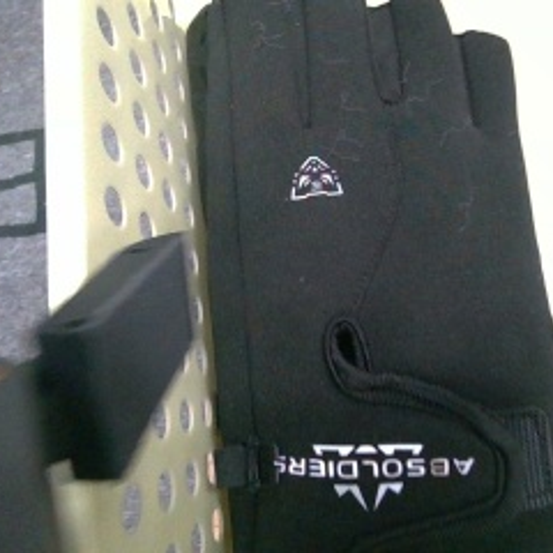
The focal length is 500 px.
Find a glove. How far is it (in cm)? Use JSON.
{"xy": [395, 415], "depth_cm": 12.7}
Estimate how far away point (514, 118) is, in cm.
15.2
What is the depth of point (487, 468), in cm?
12.5
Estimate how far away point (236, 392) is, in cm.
13.1
